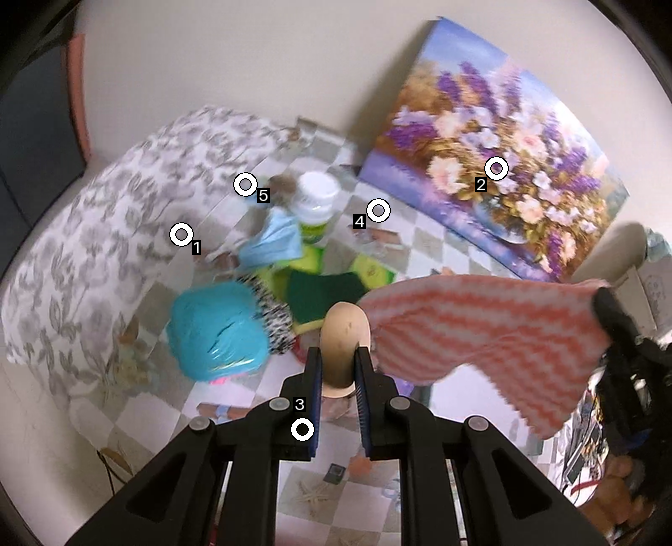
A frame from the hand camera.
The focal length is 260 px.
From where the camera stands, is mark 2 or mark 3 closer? Mark 3.
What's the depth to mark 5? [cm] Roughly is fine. 40 centimeters.
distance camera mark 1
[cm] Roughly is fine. 32 centimeters.
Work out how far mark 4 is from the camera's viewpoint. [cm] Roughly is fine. 46 centimeters.
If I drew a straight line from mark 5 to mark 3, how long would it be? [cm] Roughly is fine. 42 centimeters.
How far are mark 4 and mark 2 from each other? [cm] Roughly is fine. 26 centimeters.
